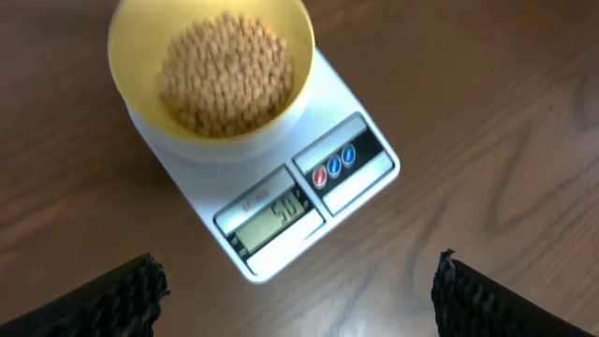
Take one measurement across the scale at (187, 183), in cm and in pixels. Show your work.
True size ≈ 15.1 cm
Opposite edges: (190, 202), (349, 90)
Size in pixels = √((349 - 190)² + (202 - 90)²) = 194 px
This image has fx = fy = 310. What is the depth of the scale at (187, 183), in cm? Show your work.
Distance = focal length · true size / size in pixels = 310 · 15.1 / 194 = 24.1 cm
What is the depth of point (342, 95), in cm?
24.5
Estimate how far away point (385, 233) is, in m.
0.253
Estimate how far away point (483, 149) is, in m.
0.274
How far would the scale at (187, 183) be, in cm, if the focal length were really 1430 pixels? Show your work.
Distance = focal length · true size / size in pixels = 1430 · 15.1 / 194 = 111.3 cm
